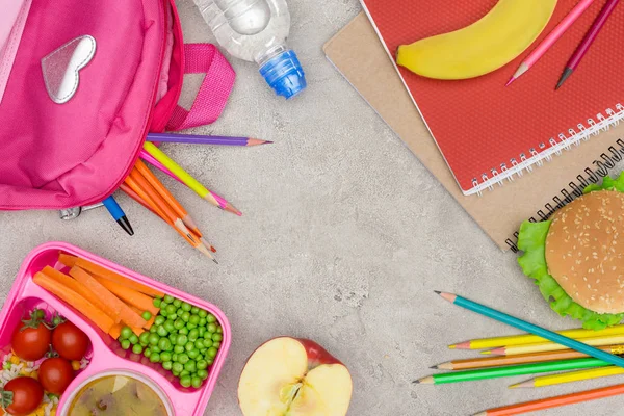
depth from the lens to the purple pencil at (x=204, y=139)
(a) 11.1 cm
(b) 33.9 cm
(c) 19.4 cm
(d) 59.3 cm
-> d
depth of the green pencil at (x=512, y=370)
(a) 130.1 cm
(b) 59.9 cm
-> b
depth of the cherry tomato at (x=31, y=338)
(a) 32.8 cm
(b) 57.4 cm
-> b
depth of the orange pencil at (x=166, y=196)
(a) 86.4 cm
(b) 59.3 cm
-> b
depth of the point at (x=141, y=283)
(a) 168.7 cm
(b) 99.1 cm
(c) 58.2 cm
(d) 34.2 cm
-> c
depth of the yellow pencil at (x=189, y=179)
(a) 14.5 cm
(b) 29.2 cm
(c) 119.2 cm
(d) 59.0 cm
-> d
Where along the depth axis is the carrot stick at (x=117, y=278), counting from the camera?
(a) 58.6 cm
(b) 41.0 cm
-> a
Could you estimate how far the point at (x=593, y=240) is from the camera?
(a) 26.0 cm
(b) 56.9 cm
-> b
